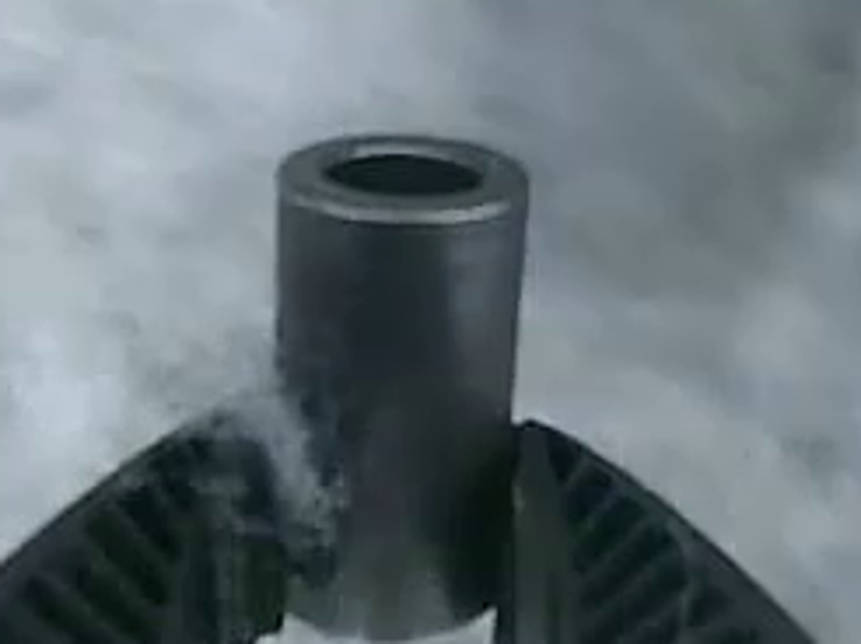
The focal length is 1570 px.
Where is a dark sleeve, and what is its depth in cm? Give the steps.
Position in the image: (404, 316)
Edge pixels: (393, 639), (403, 138)
Apparent span = sqrt((403 - 393)^2 + (639 - 138)^2) = 501 px
True span ≈ 3.8 cm
Depth = focal length * true span / apparent span = 1570 * 3.8 / 501 = 11.9 cm
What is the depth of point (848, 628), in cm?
16.2
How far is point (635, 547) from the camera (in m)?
0.110
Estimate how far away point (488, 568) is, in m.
0.122
